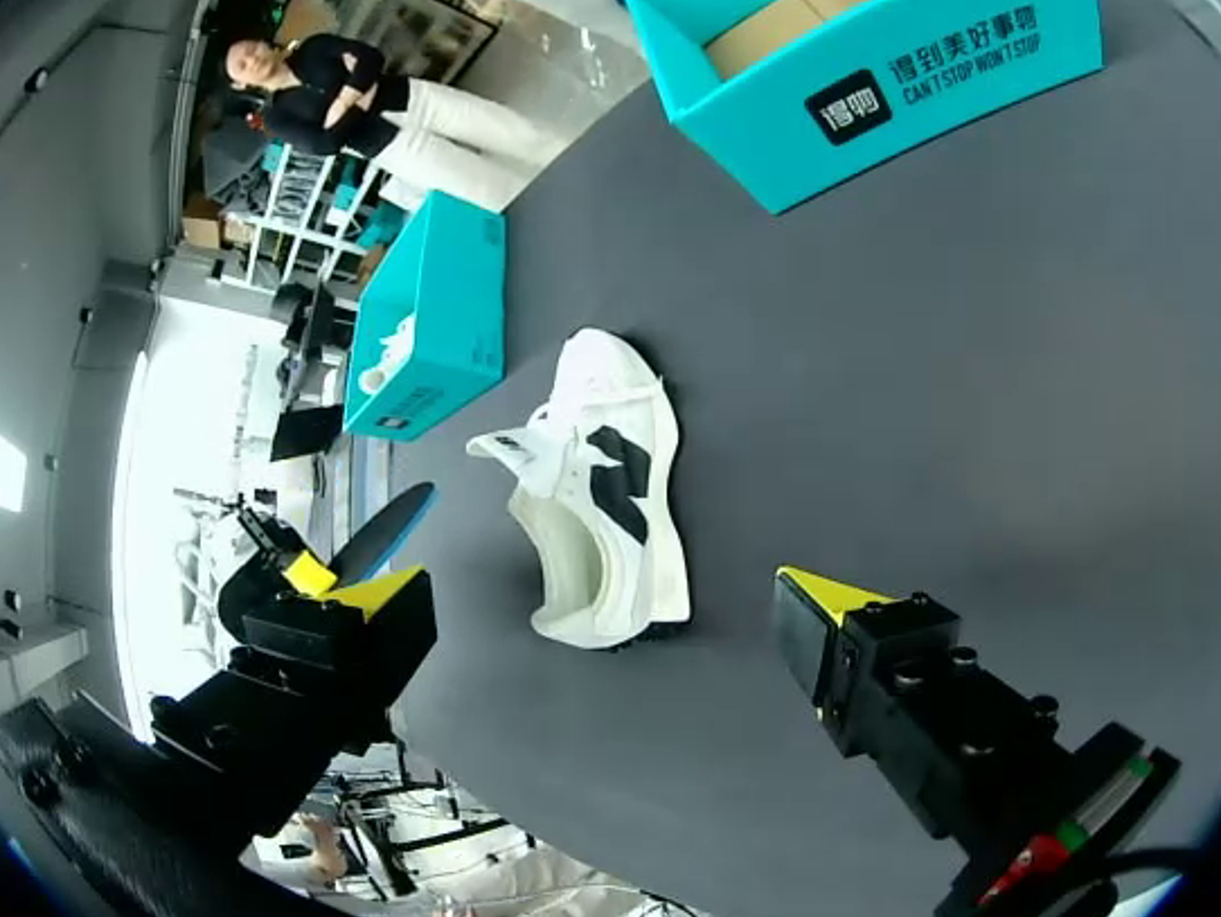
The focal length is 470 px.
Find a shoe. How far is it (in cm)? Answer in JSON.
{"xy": [593, 456], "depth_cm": 36.9}
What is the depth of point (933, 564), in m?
0.236
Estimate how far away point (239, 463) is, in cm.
316.5
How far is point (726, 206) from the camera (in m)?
0.410
